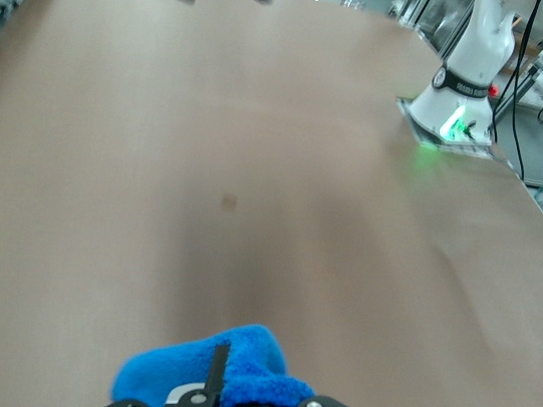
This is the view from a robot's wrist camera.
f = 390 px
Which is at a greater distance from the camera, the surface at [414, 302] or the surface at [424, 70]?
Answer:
surface at [424, 70]
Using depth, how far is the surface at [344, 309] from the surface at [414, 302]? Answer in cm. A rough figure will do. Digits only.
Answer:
13
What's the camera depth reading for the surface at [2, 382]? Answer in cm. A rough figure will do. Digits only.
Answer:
39
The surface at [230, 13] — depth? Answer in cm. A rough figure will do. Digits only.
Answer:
119
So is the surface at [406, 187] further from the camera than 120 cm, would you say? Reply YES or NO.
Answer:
NO
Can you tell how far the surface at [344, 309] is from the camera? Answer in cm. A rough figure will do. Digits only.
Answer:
58
